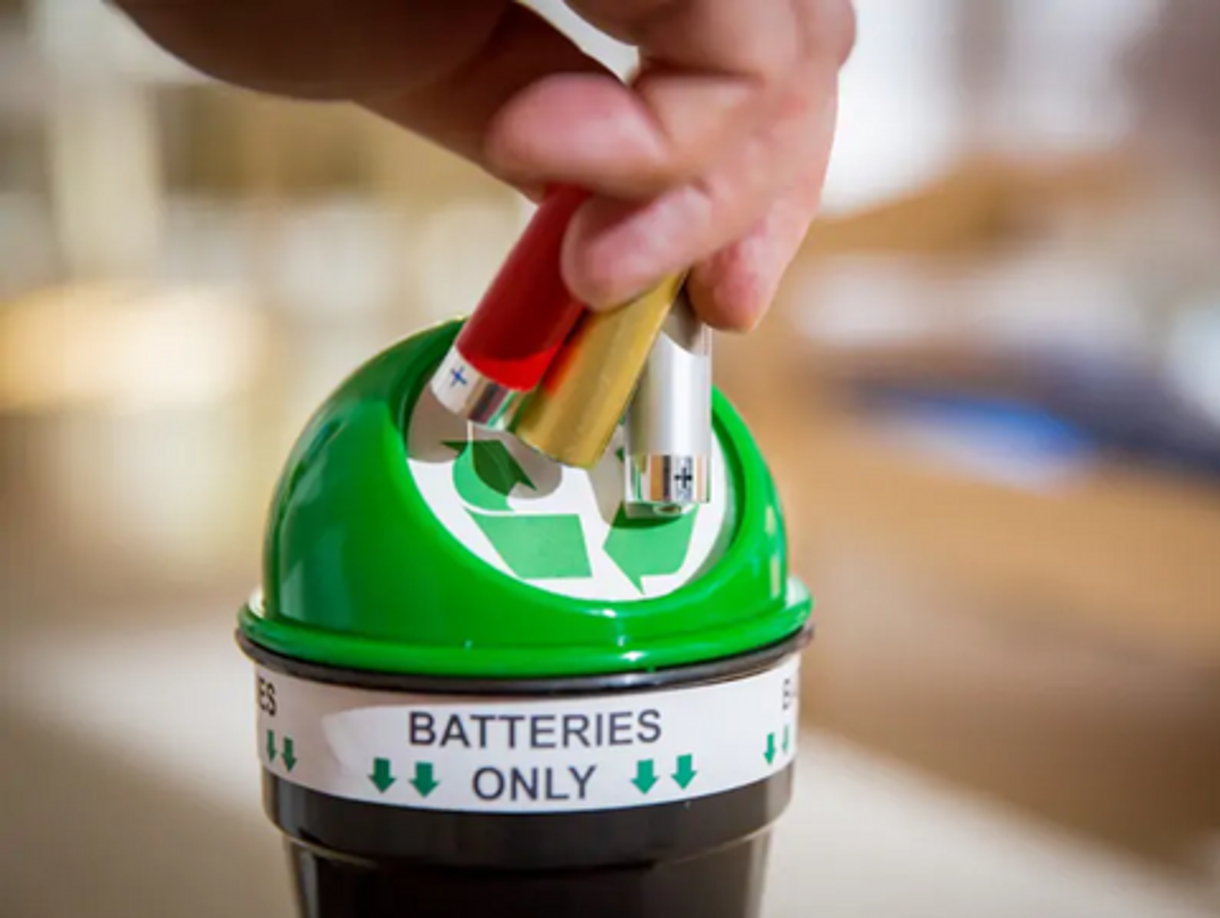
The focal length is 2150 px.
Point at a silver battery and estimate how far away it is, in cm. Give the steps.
Location: (672, 420)
Endpoints: (662, 514), (684, 291)
Apparent span = √((684 − 662)² + (514 − 291)²) = 224 px
Actual span ≈ 3.7 cm
Distance = focal length × actual span ÷ apparent span = 2150 × 3.7 ÷ 224 = 35.5 cm
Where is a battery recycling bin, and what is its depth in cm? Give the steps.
Location: (519, 670)
Endpoints: (270, 527), (773, 817)
Apparent span = √((773 − 270)² + (817 − 527)²) = 581 px
Actual span ≈ 9.7 cm
Distance = focal length × actual span ÷ apparent span = 2150 × 9.7 ÷ 581 = 35.9 cm
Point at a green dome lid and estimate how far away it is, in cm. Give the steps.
Location: (504, 548)
Endpoints: (270, 517), (804, 588)
Apparent span = √((804 − 270)² + (588 − 517)²) = 539 px
Actual span ≈ 9.1 cm
Distance = focal length × actual span ÷ apparent span = 2150 × 9.1 ÷ 539 = 36.3 cm
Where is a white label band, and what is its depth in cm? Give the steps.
Location: (527, 743)
Endpoints: (263, 748), (796, 733)
Apparent span = √((796 − 263)² + (748 − 733)²) = 533 px
Actual span ≈ 8.8 cm
Distance = focal length × actual span ÷ apparent span = 2150 × 8.8 ÷ 533 = 35.5 cm
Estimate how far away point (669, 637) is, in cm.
35.8
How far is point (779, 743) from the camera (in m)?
0.375
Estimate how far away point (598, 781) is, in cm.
35.3
